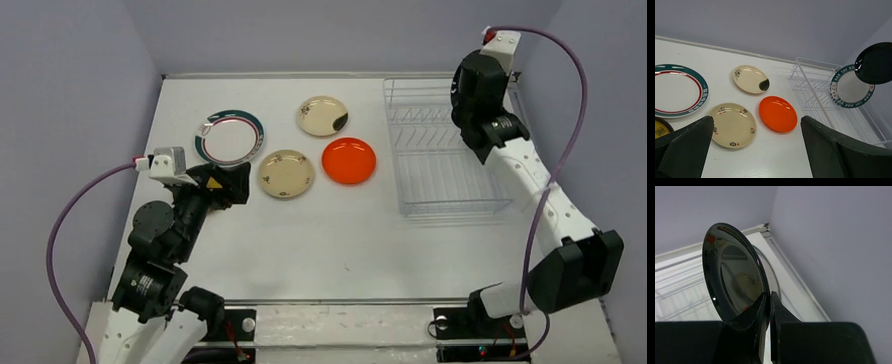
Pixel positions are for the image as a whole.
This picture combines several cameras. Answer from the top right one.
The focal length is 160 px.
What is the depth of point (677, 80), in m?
0.488
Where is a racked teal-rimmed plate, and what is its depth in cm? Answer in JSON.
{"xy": [850, 87], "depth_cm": 72.2}
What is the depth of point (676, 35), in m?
0.606
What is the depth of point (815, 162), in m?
0.111
